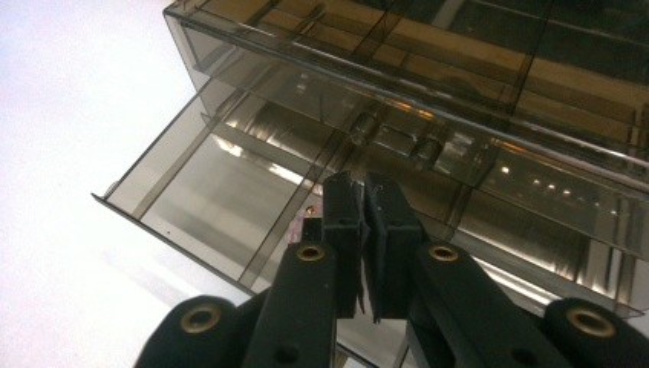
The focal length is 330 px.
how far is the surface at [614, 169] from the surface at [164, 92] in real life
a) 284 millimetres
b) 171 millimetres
a) 284 millimetres
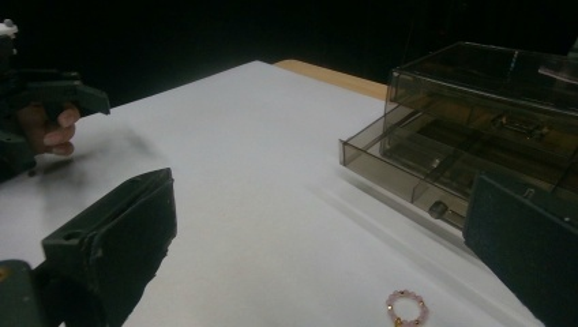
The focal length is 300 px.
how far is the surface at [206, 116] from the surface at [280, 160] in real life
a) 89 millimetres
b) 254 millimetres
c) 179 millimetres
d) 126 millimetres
c) 179 millimetres
